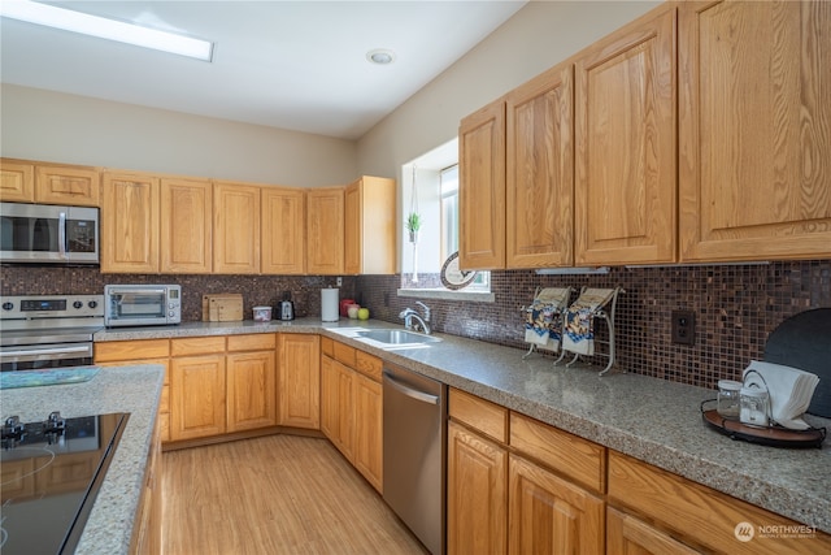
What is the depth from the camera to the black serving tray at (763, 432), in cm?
97.8
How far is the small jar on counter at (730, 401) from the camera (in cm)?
112.6
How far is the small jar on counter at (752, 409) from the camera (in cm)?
103.5
